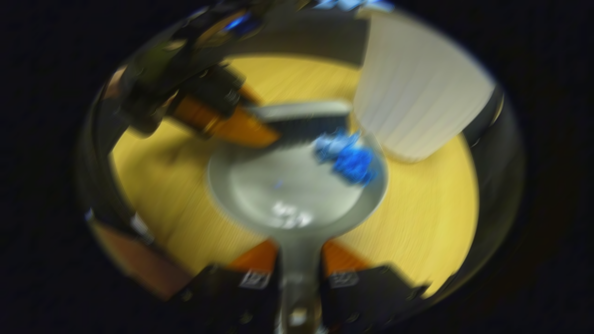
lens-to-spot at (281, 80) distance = 0.301 m
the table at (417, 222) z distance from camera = 0.148 m
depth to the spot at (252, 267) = 0.078 m
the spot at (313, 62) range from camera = 0.372 m
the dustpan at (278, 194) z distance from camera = 0.162 m
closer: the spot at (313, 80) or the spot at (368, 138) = the spot at (368, 138)
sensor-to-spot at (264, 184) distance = 0.166 m
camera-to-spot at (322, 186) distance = 0.167 m
